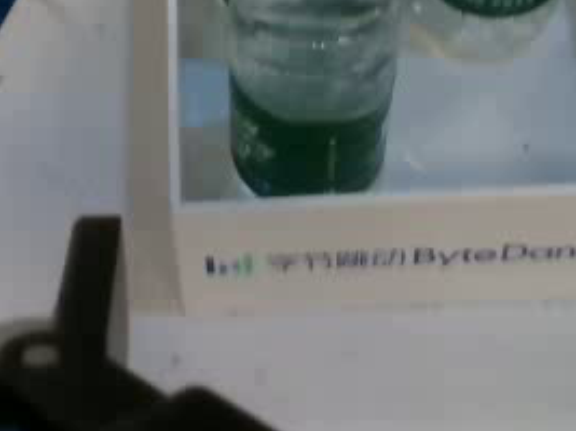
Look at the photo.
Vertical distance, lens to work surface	46.8 centimetres
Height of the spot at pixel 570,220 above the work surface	6.0 centimetres
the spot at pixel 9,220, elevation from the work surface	0.0 centimetres
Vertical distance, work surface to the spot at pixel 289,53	13.0 centimetres
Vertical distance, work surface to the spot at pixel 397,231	5.8 centimetres
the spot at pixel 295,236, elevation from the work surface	5.9 centimetres
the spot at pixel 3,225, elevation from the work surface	0.0 centimetres
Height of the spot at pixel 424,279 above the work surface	2.1 centimetres
